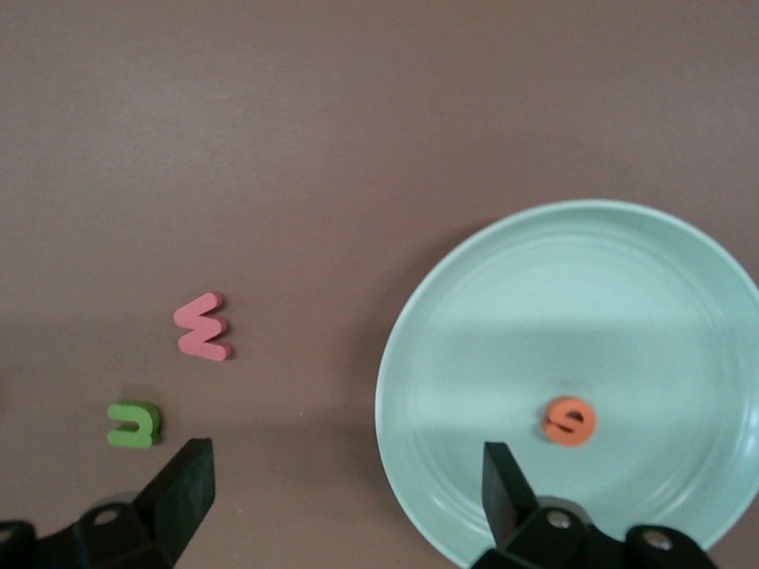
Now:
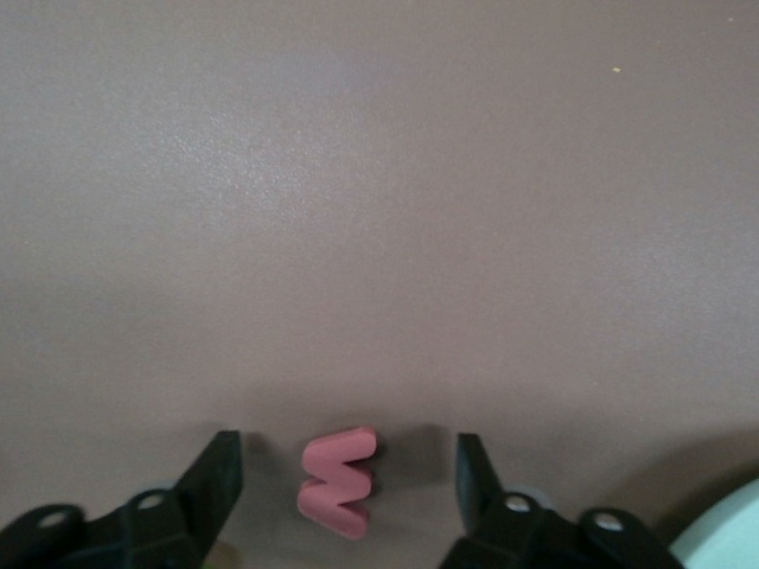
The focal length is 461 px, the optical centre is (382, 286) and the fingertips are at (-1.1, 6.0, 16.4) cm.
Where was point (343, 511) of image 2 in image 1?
[208, 345]
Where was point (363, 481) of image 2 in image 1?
[216, 324]
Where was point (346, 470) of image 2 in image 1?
[203, 319]
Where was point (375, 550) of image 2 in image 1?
[240, 366]
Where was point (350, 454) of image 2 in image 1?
[203, 309]
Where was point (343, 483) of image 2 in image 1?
[203, 328]
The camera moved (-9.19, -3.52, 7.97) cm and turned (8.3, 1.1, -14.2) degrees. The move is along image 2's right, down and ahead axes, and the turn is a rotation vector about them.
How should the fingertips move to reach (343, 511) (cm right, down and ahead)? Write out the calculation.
Same point in image 1: (208, 345)
Lens distortion: small
Corrected for the turn = (208, 345) rotated by (-8.3, -1.1, 14.2) degrees = (176, 367)
Disparity in x = 176 − 343 = -167 px
Pixels from centre = 176 − 382 = -206 px
Depth = (focal length × move right − pixels from centre × move ahead) / disparity = (461 × (-9.19) − (-206) × 7.97) / (-167) = (-4236.59 − (-1641.82)) / (-167) = -2594.77 / (-167) = 15.5 cm
Right of the camera = (x − centre x) × depth / focal length = (343 − 382) × 15.5 / 461 = -1.3 cm
Down from the camera = (y − centre y) × depth / focal length = (511 − 286) × 15.5 / 461 = 7.6 cm
Offset = (right, down, depth) − fingertips = (-1.3, 7.6, 15.5) − (-1.1, 6.0, 16.4) = (-0.2, 1.6, -0.9) cm
Would the fingertips close on that exact spot? maybe
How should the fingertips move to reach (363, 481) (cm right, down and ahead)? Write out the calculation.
Same point in image 1: (216, 324)
Lens distortion: small
Corrected for the turn = (216, 324) rotated by (-8.3, -1.1, 14.2) degrees = (191, 348)
Disparity in x = 191 − 363 = -172 px
Pixels from centre = 191 − 382 = -191 px
Depth = (focal length × move right − pixels from centre × move ahead) / disparity = (461 × (-9.19) − (-191) × 7.97) / (-172) = (-4236.59 − (-1522.27)) / (-172) = -2714.32 / (-172) = 15.8 cm
Right of the camera = (x − centre x) × depth / focal length = (363 − 382) × 15.8 / 461 = -0.7 cm
Down from the camera = (y − centre y) × depth / focal length = (481 − 286) × 15.8 / 461 = 6.7 cm
Offset = (right, down, depth) − fingertips = (-0.7, 6.7, 15.8) − (-1.1, 6.0, 16.4) = (0.4, 0.7, -0.6) cm
Would the fingertips close on that exact spot? yes
